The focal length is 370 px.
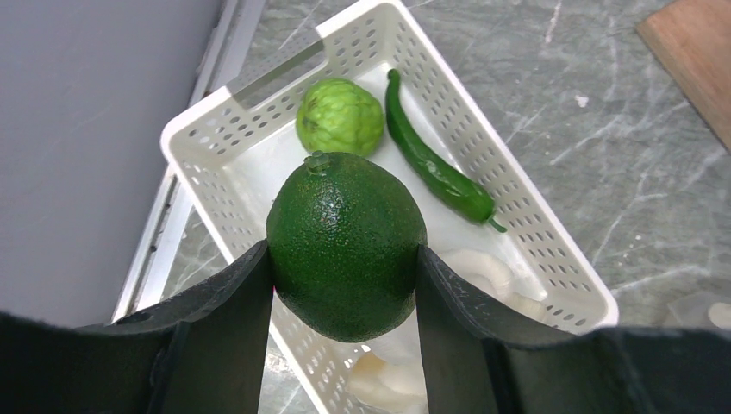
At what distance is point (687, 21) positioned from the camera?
0.341m

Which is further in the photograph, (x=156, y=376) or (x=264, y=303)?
(x=264, y=303)

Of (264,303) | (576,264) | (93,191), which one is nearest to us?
(264,303)

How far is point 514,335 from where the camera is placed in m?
0.065

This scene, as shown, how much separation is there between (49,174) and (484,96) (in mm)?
366

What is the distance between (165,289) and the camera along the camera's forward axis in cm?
34.6

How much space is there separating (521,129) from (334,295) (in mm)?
294

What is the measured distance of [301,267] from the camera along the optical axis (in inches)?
4.91

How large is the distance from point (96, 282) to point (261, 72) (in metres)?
0.257

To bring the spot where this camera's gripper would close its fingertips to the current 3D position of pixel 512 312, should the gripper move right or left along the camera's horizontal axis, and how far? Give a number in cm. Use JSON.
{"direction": "right", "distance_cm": 4.0}

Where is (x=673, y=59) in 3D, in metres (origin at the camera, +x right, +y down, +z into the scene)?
(0.286, -0.139, 0.341)

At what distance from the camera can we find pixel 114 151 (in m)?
0.325

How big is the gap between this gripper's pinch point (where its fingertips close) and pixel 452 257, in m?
0.145

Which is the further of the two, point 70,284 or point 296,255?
point 70,284

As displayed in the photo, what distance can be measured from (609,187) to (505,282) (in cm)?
16.4

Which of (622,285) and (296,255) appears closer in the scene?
(296,255)

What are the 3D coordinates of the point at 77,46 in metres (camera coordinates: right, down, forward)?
(-0.207, -0.117, 0.264)

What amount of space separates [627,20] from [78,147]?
0.504 metres

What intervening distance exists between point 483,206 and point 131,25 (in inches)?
12.87

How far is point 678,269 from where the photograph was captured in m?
0.331

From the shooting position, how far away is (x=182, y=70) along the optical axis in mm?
380

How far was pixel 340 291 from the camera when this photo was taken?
0.124m

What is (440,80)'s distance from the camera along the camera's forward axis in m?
0.282

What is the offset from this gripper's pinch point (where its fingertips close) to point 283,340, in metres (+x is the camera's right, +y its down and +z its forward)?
(-0.049, 0.072, 0.104)

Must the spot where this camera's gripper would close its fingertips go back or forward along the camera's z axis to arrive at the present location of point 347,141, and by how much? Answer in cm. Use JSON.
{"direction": "forward", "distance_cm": 13.9}

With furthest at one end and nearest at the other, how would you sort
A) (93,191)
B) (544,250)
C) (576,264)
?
(93,191)
(544,250)
(576,264)

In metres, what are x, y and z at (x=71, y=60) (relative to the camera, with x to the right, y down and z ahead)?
(-0.210, -0.106, 0.263)
